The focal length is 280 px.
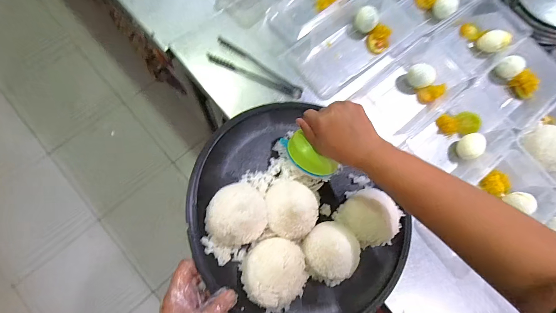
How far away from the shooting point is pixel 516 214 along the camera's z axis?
0.258 metres

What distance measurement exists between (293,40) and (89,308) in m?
1.484

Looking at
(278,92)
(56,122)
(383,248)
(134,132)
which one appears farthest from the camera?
(56,122)

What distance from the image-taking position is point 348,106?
1.199 ft

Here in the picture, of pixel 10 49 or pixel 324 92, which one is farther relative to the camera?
pixel 10 49

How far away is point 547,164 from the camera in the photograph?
480mm

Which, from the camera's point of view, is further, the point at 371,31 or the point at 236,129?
the point at 371,31

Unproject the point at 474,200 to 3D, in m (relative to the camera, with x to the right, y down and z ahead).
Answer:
(0.193, 0.043, 0.271)

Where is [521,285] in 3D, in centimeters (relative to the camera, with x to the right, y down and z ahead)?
(22.4, 11.8, 25.2)

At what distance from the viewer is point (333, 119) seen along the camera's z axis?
0.359 m

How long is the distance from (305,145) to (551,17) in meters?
0.676

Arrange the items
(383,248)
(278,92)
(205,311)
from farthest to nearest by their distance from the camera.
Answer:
(278,92), (383,248), (205,311)

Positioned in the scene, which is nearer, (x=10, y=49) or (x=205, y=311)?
(x=205, y=311)

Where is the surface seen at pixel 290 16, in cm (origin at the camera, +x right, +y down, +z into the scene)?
(2.3, -27.0, 53.2)

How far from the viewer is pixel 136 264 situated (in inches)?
51.21

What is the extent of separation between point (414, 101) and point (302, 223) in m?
0.341

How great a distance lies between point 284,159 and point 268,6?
316 millimetres

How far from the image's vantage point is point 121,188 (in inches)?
50.64

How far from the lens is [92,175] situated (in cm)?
124.6

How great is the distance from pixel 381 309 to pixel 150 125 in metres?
1.306

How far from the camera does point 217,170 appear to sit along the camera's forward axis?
1.372 feet

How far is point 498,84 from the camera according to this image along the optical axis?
21.52 inches

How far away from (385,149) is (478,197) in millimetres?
104
